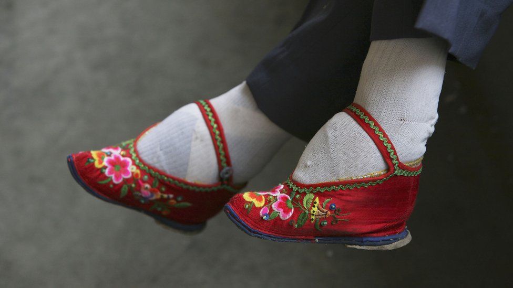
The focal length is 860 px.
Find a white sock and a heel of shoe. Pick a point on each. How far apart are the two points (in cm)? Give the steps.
White sock: at (389, 103), depth ≈ 67.3 cm
Heel of shoe: at (385, 246), depth ≈ 70.0 cm
Difference in the image plane ≈ 11.5 cm
Depth difference = 70.0 - 67.3 = 2.7 cm
Straight-line distance = sqrt(difference in the image plane^2 + depth difference^2) = sqrt(11.5^2 + 2.7^2) = 11.8 cm
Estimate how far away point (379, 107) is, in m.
0.677
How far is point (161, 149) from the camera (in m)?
0.799
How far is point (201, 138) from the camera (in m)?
0.800
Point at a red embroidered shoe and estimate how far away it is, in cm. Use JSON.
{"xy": [336, 204], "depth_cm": 68.1}
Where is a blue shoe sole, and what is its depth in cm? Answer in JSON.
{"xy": [329, 240], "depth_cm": 70.3}
